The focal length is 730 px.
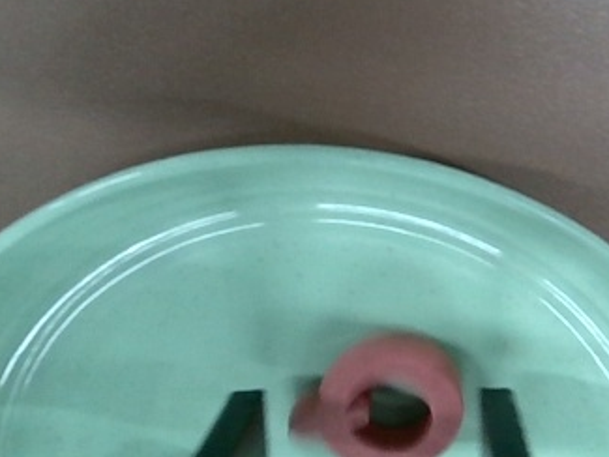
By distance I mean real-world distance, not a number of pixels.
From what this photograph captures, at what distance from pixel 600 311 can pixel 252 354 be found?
0.256 feet

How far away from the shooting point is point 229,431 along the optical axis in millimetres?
145

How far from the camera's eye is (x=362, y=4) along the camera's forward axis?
146 millimetres

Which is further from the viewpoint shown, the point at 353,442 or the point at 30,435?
the point at 30,435

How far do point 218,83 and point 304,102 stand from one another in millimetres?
19

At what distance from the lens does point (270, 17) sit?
0.491 feet

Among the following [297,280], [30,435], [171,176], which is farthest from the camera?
[30,435]

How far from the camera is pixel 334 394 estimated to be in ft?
0.502

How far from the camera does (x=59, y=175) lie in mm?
169

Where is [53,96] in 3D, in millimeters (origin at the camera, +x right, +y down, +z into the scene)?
(-53, -29, 163)

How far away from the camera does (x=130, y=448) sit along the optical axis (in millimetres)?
184

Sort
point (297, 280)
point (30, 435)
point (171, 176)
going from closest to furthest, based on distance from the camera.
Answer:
point (171, 176)
point (297, 280)
point (30, 435)

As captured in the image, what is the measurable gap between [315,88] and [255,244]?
3.6 cm

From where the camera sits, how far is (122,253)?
164 mm

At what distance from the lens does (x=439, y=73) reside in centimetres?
14.7

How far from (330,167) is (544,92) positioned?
48 mm

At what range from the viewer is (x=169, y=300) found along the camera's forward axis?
169 millimetres

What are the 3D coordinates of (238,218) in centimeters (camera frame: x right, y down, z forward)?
(-1.3, -0.2, 15.8)

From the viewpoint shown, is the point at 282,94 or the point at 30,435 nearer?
the point at 282,94

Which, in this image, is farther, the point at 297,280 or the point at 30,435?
the point at 30,435

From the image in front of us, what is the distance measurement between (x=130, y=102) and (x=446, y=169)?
7.2cm

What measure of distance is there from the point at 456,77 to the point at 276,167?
0.042 meters

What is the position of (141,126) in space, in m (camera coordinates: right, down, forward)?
(-0.035, -0.022, 0.162)
